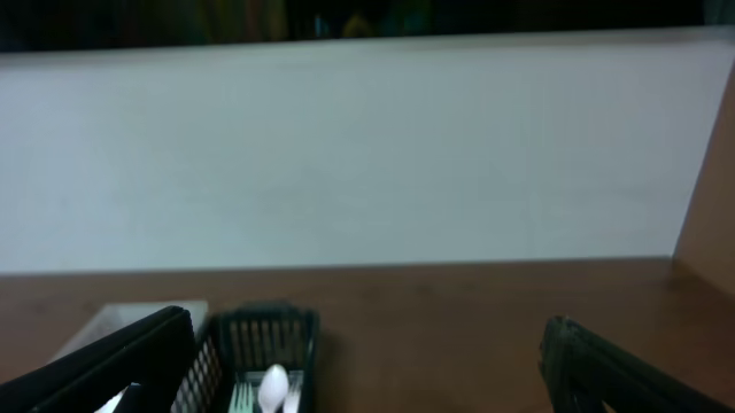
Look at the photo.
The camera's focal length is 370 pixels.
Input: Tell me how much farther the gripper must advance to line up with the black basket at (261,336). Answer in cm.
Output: 24.3 centimetres
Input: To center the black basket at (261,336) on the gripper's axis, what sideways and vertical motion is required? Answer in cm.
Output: 11.6 centimetres left / 23.4 centimetres down
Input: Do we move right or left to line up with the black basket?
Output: Left
